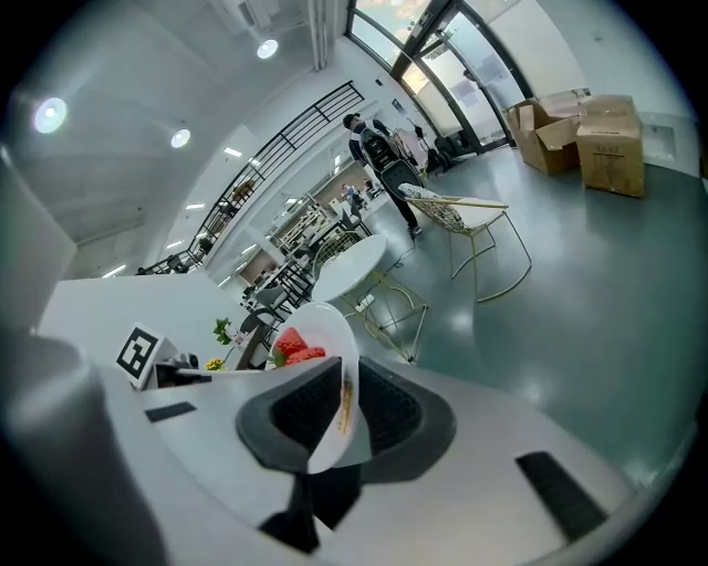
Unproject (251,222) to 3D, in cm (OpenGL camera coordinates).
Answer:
(-316.7, 173.0, -459.3)

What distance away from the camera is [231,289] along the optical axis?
15.475ft

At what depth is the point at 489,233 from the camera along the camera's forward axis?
113.4 cm

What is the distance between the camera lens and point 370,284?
74.24 inches

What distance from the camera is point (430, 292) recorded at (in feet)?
3.97

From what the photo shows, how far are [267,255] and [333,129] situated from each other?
4360mm

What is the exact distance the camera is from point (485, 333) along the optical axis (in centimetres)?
72.4

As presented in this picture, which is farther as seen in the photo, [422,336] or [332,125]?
[332,125]

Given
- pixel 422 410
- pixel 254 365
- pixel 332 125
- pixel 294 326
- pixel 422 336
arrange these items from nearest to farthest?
pixel 422 410, pixel 294 326, pixel 422 336, pixel 254 365, pixel 332 125

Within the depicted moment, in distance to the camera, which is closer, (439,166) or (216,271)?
(439,166)

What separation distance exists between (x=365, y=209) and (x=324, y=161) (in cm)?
204.0

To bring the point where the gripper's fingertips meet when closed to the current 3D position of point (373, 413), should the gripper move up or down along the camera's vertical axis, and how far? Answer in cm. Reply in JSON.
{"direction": "down", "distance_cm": 2.7}

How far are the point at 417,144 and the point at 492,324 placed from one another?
4321 mm

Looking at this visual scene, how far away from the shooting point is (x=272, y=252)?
193.40 inches

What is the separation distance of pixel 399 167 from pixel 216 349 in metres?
3.78

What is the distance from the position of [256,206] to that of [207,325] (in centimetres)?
357.0

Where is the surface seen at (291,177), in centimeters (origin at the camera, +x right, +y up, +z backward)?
(-178.2, 291.1, -422.5)

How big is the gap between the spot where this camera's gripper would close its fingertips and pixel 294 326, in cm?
6.7

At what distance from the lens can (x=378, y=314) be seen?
1.43 m

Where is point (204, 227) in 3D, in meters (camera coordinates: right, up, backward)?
(-4.936, 1.690, -4.297)

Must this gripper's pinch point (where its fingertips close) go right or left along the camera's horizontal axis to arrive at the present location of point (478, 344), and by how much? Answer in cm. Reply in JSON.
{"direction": "right", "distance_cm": 65.5}

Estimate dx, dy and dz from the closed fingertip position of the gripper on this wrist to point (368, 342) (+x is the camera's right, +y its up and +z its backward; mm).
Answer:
(132, -460, -1174)

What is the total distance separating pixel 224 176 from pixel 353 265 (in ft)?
18.73

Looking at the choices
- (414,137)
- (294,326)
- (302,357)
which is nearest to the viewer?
(302,357)

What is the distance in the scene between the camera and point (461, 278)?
1.09 metres

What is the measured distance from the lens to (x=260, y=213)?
460.4 centimetres

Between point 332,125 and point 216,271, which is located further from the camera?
point 216,271
